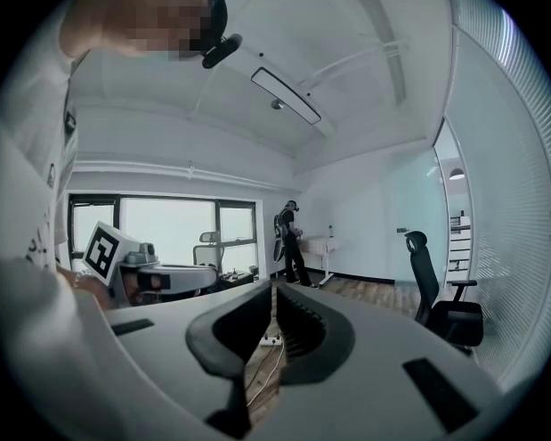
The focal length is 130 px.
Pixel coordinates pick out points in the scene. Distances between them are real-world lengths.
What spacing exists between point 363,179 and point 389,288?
6.956 ft

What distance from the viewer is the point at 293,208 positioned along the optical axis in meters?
2.591

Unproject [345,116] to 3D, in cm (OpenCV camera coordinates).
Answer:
(155.5, -230.8, 231.0)

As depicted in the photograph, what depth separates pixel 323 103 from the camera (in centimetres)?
204.9

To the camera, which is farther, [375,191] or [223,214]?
[223,214]

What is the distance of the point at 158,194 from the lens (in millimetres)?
1795

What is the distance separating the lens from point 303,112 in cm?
166.6

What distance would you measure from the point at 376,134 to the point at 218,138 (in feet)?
10.350

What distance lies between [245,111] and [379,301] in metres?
4.038

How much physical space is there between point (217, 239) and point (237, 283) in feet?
2.544

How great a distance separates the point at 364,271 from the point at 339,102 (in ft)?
11.251

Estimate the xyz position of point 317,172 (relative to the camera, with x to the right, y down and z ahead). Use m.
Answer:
(1.027, -1.182, 3.100)

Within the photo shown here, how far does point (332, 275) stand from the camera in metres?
2.833

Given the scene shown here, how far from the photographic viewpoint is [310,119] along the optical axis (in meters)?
1.814

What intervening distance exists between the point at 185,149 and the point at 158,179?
25.81 inches

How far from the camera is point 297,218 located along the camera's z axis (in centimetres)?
356.7

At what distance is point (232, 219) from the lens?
113.31 inches

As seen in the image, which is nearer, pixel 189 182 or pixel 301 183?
pixel 189 182

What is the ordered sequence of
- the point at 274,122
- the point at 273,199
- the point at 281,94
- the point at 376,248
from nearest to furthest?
the point at 281,94, the point at 376,248, the point at 274,122, the point at 273,199

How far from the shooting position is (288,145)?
3.393 m

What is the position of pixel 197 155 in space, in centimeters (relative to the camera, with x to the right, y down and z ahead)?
(-133.3, -110.0, 195.9)

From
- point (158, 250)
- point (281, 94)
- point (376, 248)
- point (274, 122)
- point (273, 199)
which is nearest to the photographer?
point (281, 94)
